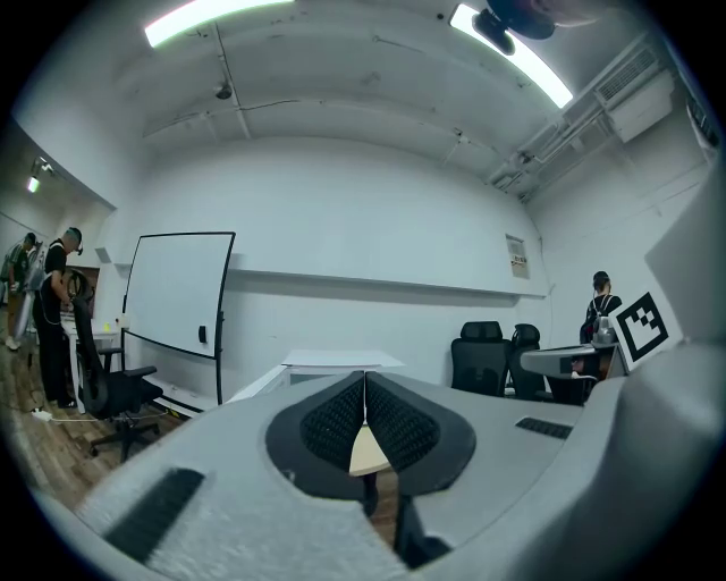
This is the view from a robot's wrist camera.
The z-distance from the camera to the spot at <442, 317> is 1.50 meters.
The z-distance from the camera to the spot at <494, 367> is 1.03 meters.
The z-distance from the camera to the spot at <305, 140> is 1.49 meters.
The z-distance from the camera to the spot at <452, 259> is 1.48 meters.
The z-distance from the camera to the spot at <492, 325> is 1.17 meters.
